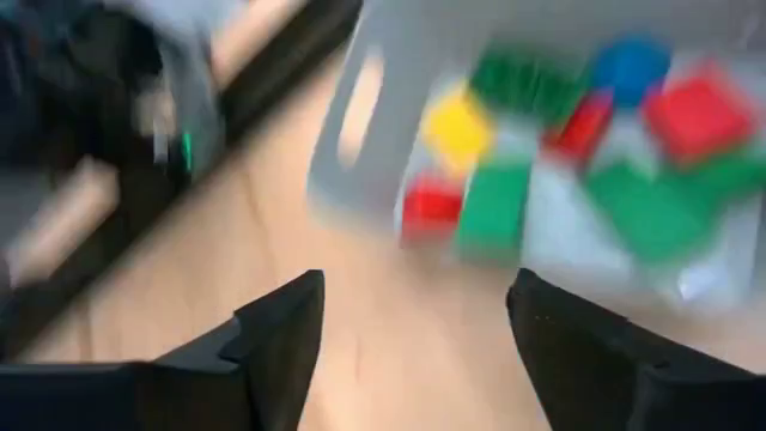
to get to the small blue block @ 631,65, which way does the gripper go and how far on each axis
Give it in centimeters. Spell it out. right by twelve centimetres / up by six centimetres / forward by twelve centimetres
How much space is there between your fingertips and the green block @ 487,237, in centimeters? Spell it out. ten centimetres
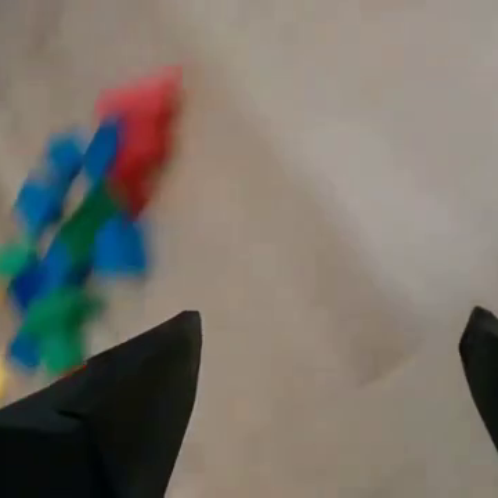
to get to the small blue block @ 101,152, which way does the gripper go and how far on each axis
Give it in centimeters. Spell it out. left by sixteen centimetres / up by one centimetre / forward by twenty-four centimetres
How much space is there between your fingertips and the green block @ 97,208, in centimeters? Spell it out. twenty-seven centimetres
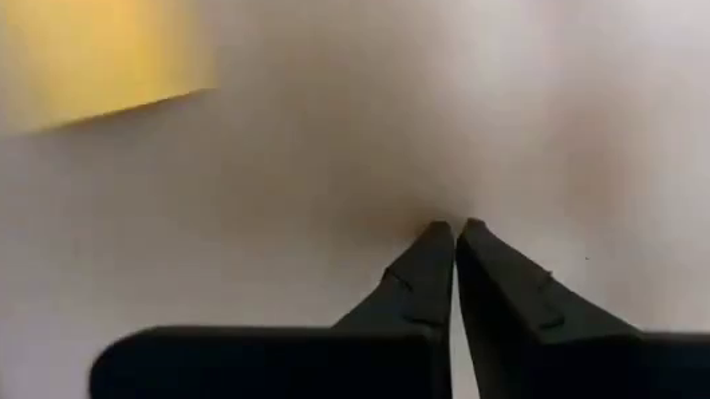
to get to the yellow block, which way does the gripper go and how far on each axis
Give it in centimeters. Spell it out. left by seven centimetres / up by five centimetres / back by one centimetre
